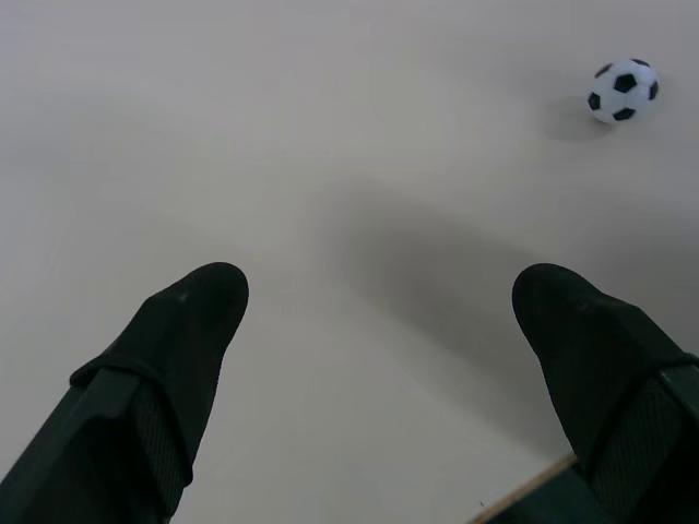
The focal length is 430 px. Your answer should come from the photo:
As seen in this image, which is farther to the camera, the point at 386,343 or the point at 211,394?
the point at 386,343

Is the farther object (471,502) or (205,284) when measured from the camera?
(471,502)

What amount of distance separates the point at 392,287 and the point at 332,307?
0.022m

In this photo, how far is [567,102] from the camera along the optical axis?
0.174 m

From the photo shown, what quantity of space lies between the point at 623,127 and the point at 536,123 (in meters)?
0.031

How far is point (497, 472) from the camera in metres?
0.122

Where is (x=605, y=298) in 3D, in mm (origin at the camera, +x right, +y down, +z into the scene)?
(47, 6, 78)

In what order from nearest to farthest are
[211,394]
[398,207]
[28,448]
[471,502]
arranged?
[28,448]
[211,394]
[471,502]
[398,207]

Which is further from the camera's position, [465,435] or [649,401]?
[465,435]

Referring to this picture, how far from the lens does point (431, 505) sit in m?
0.121

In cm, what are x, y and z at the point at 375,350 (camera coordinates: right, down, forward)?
(0.8, 2.9, 14.3)

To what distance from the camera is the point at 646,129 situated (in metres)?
0.162

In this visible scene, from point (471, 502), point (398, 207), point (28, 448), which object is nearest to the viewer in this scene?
point (28, 448)

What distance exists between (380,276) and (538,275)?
68 mm

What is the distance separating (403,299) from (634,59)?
13.1 cm

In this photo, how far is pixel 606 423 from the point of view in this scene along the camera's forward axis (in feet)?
0.224

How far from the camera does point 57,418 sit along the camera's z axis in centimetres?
5.7

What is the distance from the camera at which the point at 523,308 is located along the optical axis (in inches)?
3.92

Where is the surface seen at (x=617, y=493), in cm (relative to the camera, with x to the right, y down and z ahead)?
(4.1, 3.6, 6.6)

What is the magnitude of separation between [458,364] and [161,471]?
9.6cm

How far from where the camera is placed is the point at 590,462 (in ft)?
0.233

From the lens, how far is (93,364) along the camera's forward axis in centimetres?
6.2
